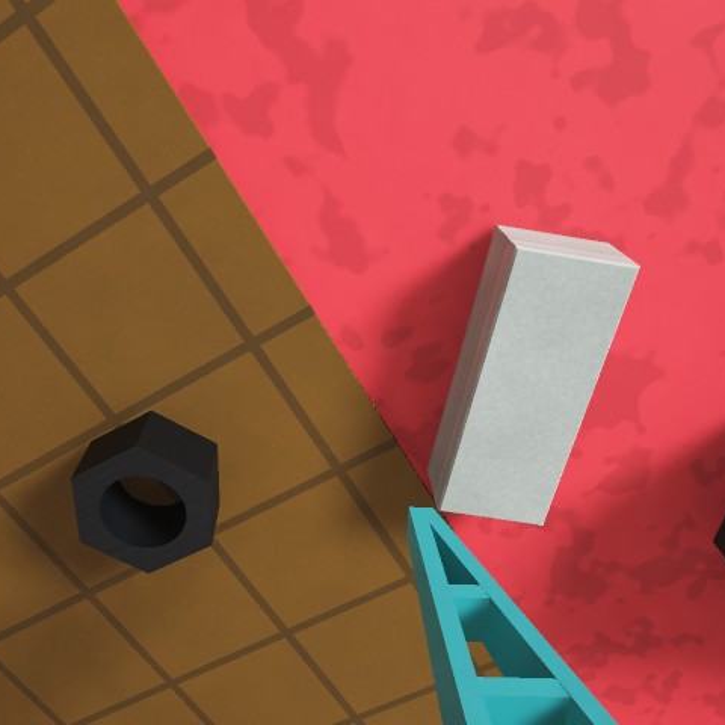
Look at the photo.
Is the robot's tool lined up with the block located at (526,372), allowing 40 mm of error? No
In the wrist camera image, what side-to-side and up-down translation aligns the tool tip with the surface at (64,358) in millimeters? The end effector points straight at the surface at (64,358) after shifting 13 mm to the left and 12 mm up.
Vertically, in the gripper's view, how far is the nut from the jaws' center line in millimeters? In the end effector frame, the vertical misalignment between the approach axis and the nut is 22 mm down.
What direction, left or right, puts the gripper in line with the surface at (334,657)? With the gripper as reference, the surface at (334,657) sits to the right.
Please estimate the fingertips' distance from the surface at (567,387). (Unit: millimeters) The surface at (567,387) lies roughly 82 mm from the fingertips.
